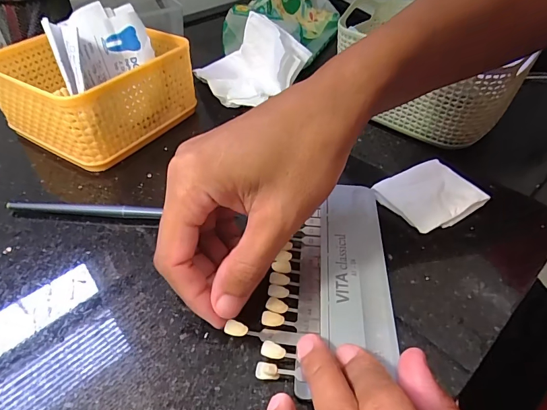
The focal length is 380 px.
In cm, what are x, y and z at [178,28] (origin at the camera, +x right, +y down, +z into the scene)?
(-13.7, -25.5, 54.4)

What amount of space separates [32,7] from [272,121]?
374 millimetres

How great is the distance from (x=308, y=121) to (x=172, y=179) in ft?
0.22

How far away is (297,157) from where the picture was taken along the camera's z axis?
170 mm

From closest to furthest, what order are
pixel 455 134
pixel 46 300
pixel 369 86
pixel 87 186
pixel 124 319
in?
1. pixel 369 86
2. pixel 124 319
3. pixel 87 186
4. pixel 455 134
5. pixel 46 300

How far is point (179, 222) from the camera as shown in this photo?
17.2 centimetres

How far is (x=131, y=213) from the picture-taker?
25.5 centimetres

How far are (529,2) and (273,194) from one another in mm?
191

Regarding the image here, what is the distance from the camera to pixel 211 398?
173 mm

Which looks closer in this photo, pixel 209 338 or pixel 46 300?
pixel 209 338

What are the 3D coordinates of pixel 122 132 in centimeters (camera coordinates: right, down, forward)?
(-12.0, -5.8, 29.7)

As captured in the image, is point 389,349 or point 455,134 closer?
point 389,349

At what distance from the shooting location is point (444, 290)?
0.22 metres

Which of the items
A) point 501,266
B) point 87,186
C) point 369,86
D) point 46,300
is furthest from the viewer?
point 46,300

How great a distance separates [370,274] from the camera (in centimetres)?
21.9

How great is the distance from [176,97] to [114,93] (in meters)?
0.07

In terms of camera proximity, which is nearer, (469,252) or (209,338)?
(209,338)

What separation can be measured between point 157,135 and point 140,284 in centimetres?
15.5

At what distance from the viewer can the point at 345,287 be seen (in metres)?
0.21

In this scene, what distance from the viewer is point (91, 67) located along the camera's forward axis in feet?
0.96

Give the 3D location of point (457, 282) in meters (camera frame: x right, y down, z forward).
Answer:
(0.107, 0.045, 0.222)

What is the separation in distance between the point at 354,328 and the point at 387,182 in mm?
120

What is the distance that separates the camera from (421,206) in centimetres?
25.6
